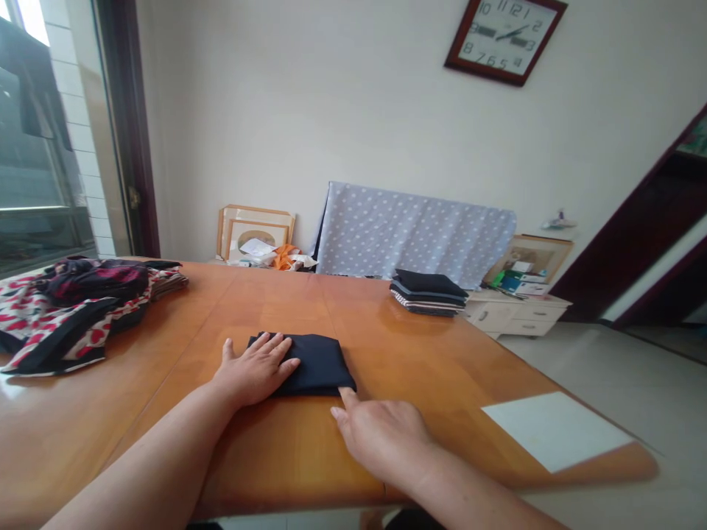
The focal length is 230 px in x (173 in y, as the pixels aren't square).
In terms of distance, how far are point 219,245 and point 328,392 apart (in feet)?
5.044

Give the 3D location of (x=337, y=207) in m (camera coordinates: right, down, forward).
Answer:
(-0.101, -0.434, 1.362)

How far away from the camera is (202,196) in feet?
4.823

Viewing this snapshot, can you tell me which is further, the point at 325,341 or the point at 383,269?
the point at 383,269

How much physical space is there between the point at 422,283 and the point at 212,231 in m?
1.446

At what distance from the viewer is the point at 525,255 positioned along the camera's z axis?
280.4 centimetres

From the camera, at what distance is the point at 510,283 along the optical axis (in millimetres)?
2177

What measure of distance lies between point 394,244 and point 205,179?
1359mm

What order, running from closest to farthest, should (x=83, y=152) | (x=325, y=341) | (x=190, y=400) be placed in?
1. (x=190, y=400)
2. (x=325, y=341)
3. (x=83, y=152)

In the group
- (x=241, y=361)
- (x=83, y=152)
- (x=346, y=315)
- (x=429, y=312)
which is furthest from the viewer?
(x=83, y=152)

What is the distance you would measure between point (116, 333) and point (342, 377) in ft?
1.454

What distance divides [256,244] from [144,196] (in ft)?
2.215

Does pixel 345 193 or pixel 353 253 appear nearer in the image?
pixel 345 193

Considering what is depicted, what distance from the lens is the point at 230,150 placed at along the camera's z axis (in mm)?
1411

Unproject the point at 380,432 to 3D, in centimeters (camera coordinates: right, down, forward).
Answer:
(2.9, 25.0, 26.3)

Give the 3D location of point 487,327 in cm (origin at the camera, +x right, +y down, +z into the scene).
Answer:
(104.6, 66.3, 203.9)

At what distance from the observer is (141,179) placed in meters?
1.064

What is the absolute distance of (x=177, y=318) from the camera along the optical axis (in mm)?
467

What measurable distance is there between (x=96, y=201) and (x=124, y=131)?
0.498 metres

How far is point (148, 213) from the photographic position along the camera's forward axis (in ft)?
3.770

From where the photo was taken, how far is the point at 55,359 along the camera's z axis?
11.15 inches

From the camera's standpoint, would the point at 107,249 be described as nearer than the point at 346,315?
No

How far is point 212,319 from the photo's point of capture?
1.633 ft
